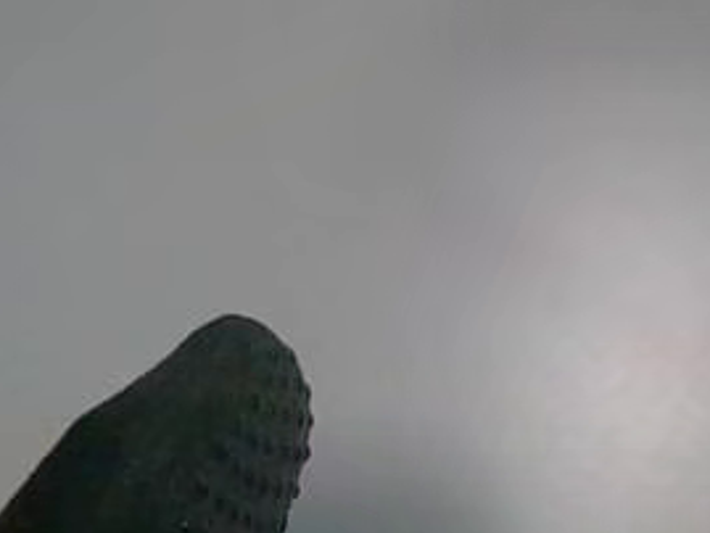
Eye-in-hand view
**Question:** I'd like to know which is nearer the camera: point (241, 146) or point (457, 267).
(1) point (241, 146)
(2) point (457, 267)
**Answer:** 2

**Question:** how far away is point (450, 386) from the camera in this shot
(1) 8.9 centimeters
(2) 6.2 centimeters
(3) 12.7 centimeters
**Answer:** 3

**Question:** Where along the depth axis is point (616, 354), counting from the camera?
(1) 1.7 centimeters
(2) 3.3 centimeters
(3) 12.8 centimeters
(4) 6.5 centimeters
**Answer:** 3

